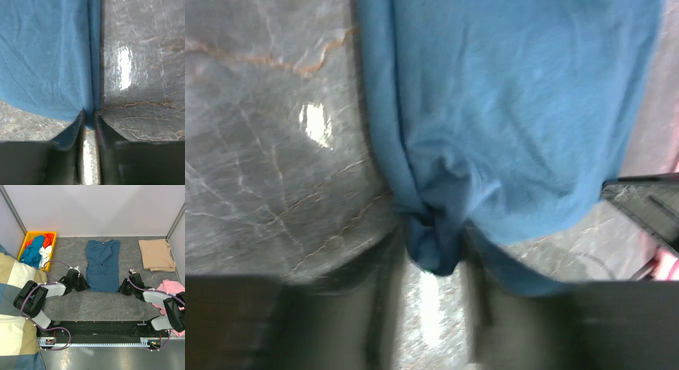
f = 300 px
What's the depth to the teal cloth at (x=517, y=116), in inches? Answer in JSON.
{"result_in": 7.1}

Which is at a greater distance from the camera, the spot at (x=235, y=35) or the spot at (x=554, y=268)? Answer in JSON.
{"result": "spot at (x=554, y=268)"}

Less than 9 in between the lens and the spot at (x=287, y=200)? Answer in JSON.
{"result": true}

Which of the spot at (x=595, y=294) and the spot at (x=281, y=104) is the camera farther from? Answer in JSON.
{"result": "spot at (x=281, y=104)"}

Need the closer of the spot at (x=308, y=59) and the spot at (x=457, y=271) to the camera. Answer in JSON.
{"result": "spot at (x=308, y=59)"}

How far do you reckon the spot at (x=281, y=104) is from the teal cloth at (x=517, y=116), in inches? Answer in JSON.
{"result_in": 5.0}

